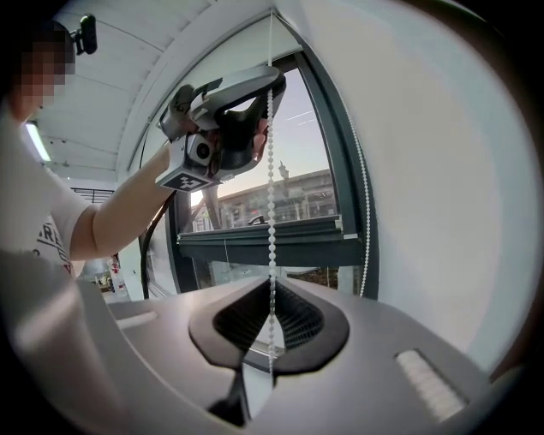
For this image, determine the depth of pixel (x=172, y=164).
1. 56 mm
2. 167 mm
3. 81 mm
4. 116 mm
4. 116 mm
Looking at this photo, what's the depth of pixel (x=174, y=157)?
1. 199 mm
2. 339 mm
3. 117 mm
3. 117 mm
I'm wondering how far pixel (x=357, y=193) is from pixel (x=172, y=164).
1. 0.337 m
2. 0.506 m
1. 0.337 m
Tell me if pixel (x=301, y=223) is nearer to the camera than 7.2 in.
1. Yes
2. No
2. No
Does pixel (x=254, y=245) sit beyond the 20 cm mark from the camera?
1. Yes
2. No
1. Yes
